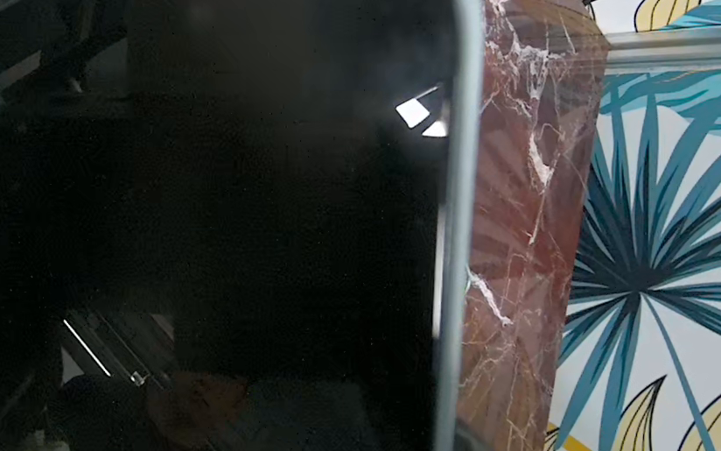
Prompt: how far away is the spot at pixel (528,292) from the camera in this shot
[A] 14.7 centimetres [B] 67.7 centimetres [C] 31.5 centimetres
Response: [B] 67.7 centimetres

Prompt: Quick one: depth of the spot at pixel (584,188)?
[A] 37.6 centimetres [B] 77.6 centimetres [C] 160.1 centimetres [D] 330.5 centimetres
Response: [B] 77.6 centimetres

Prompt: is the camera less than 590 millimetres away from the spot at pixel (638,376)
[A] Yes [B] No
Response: [B] No

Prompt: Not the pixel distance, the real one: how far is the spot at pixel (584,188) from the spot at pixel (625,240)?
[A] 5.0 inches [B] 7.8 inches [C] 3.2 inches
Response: [C] 3.2 inches

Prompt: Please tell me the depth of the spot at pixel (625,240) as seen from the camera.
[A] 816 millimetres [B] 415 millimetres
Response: [A] 816 millimetres

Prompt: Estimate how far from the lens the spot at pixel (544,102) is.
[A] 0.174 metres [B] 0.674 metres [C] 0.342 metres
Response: [B] 0.674 metres

